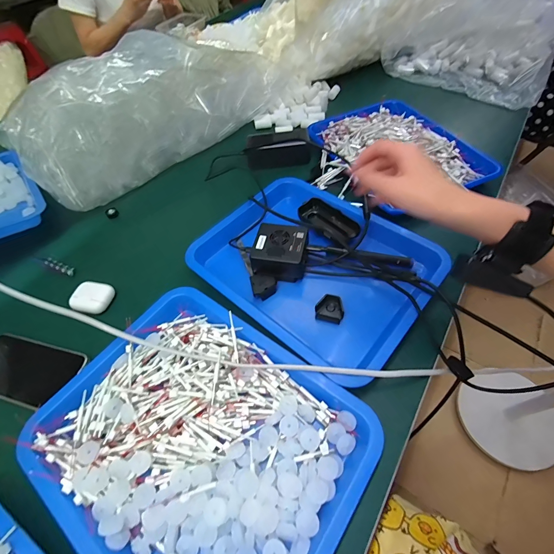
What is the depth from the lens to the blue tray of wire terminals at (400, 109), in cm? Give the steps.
Edge pixels: (309, 129), (501, 173)
Real size across the line of sight ≈ 39.4 cm
Size in the image = √((501 − 309)² + (173 − 129)²) = 197 px
Focal length ≈ 300 px
Depth = focal length × real size ÷ size in the image = 300 × 39.4 ÷ 197 = 60.0 cm
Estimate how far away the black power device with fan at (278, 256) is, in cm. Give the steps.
Edge pixels: (277, 224), (277, 281)
Real size across the line of sight ≈ 8.6 cm
Size in the image = 281 − 224 = 57 px
Depth = focal length × real size ÷ size in the image = 300 × 8.6 ÷ 57 = 45.3 cm
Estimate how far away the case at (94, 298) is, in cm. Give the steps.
Edge pixels: (69, 298), (114, 298)
Real size across the line of sight ≈ 6.8 cm
Size in the image = 114 − 69 = 45 px
Depth = focal length × real size ÷ size in the image = 300 × 6.8 ÷ 45 = 45.3 cm
